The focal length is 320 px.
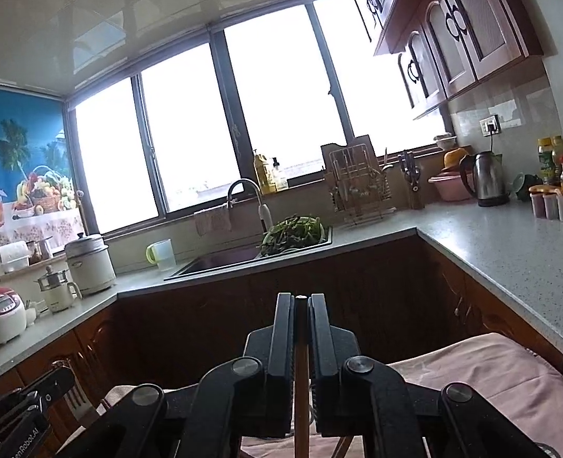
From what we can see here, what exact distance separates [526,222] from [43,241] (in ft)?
7.949

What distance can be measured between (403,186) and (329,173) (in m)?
0.392

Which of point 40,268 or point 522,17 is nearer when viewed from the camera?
point 522,17

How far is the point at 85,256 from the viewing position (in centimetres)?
152.2

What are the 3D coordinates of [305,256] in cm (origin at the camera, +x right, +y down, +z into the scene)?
(9.5, 11.0, 128.2)

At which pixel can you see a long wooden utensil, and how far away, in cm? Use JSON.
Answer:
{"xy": [302, 426], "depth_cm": 10.9}

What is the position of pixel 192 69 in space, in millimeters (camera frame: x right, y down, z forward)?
(-631, -1099, 1998)

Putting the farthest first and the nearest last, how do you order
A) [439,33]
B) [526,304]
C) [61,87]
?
[61,87] > [439,33] > [526,304]

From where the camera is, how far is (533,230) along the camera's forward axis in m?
0.715

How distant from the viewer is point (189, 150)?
209.5 centimetres

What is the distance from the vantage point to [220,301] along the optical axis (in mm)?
1375

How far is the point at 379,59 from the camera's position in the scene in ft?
5.914

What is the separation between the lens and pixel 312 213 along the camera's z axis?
1.789 m

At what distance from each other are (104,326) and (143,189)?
1.138 metres

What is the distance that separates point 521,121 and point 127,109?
7.991 feet

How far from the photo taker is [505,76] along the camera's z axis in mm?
757

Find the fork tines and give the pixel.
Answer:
(74, 390)

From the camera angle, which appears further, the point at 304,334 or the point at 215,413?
the point at 304,334

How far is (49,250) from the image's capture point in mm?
1671
